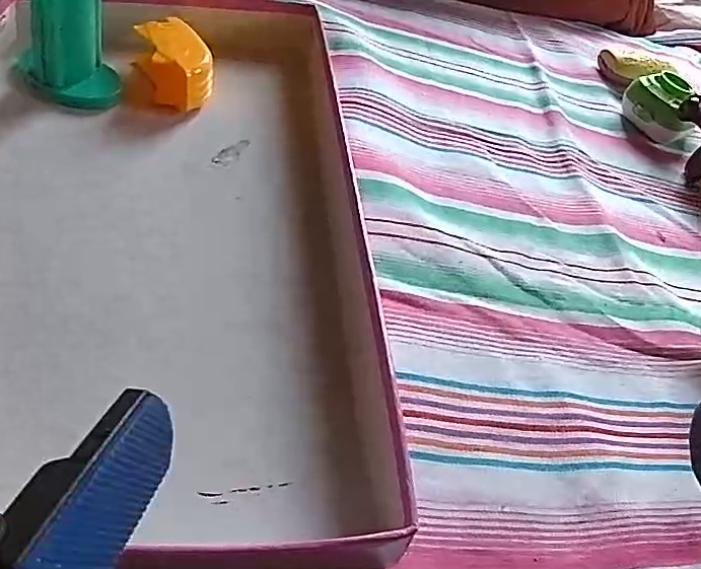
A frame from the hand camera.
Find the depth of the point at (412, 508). 14.8 cm.
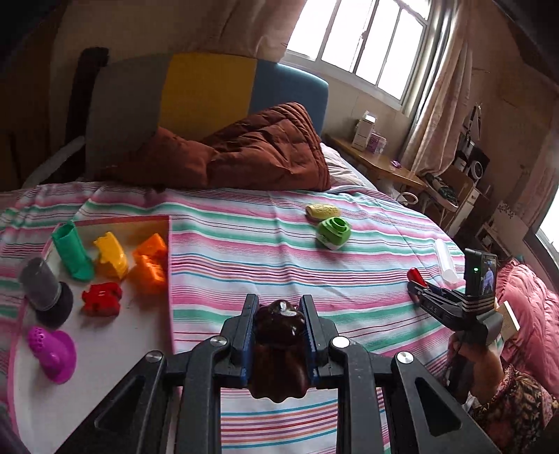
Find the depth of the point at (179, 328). 18.0 cm.
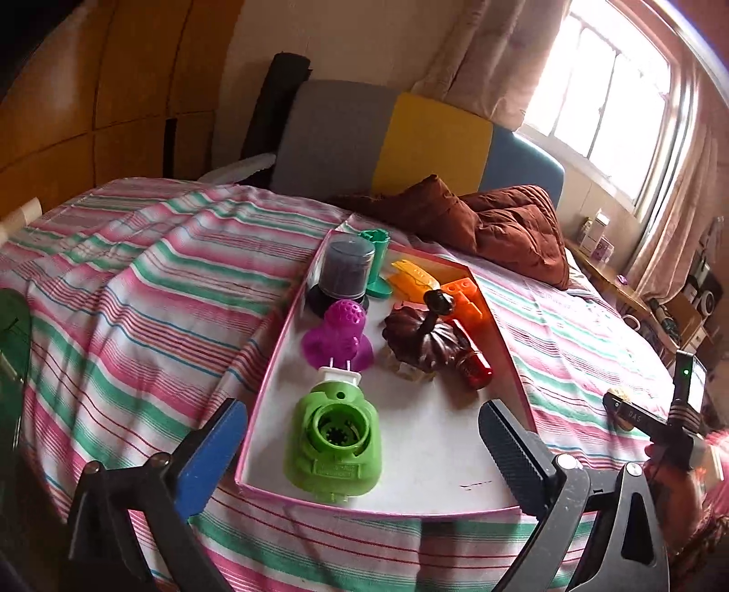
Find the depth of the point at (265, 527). 11.2 cm.
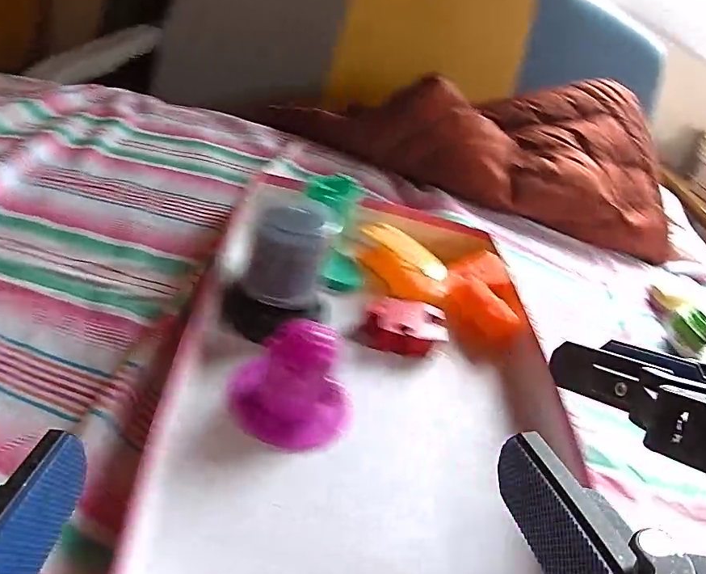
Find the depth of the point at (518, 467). 10.5 cm.
